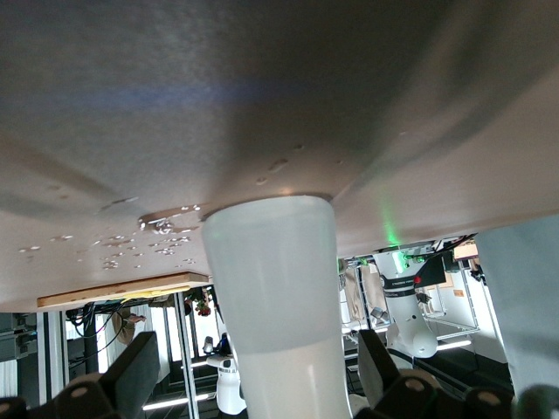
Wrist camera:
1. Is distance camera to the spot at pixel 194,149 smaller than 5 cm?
Nope
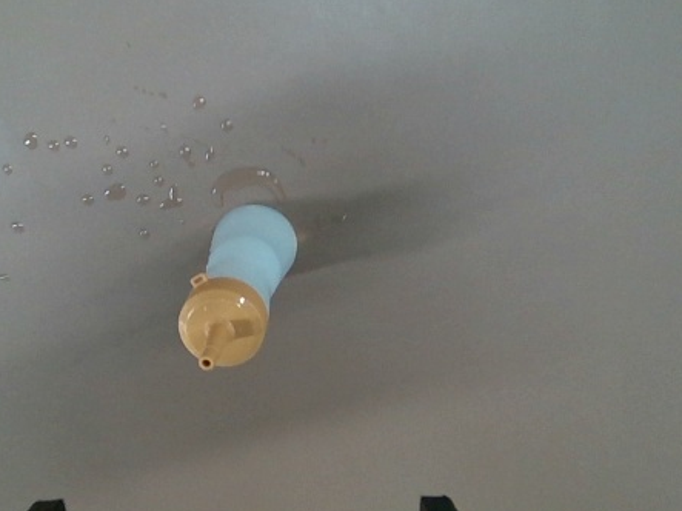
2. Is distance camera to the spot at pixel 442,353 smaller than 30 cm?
Nope
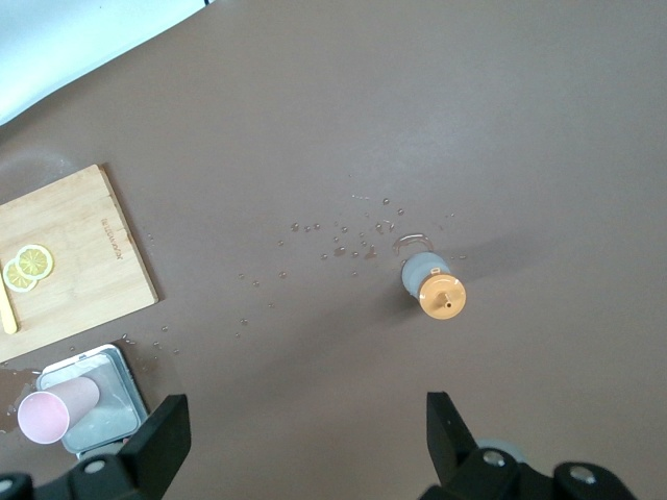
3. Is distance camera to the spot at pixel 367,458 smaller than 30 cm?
Nope
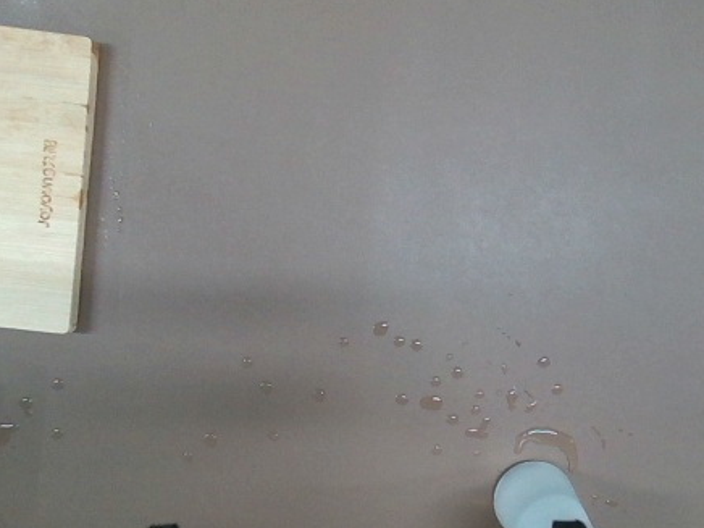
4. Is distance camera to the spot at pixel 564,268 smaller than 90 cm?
Yep
